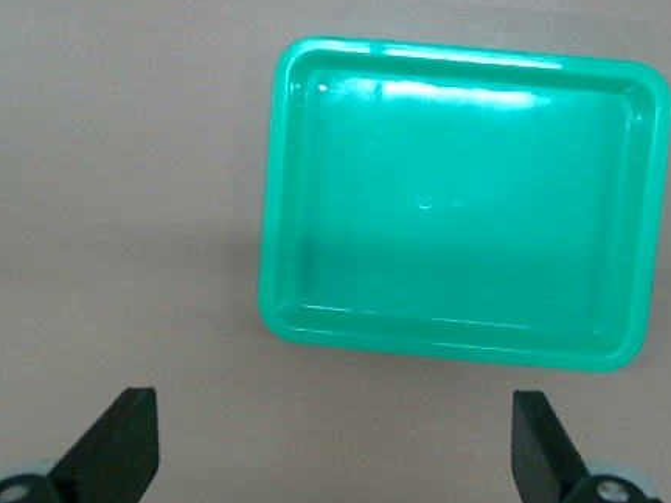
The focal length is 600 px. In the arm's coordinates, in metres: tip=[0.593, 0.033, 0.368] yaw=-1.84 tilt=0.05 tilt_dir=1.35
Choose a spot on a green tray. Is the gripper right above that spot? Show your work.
Green tray: at (465, 196)
Where the gripper would land: (385, 207)
Offset right in the picture ≈ 0.070 m
Offset up in the picture ≈ 0.009 m
Picture right, in the arm's axes = (cos(yaw), sin(yaw)) = (cos(-1.84), sin(-1.84)) = (-0.266, -0.964)
Picture up, in the arm's axes = (-sin(yaw), cos(yaw)) = (0.964, -0.266)
Move = offset right × picture right + offset up × picture up = 0.070 × (-0.266, -0.964) + 0.009 × (0.964, -0.266) = (-0.010, -0.070) m
Target = tip + move = (0.593, 0.033) + (-0.010, -0.070) = (0.583, -0.037) m
Distance to move = √((-0.010)² + (-0.070)²) = 0.071 m
Lined up (within 0.02 m)? 0.071 ≥ 0.02, so no
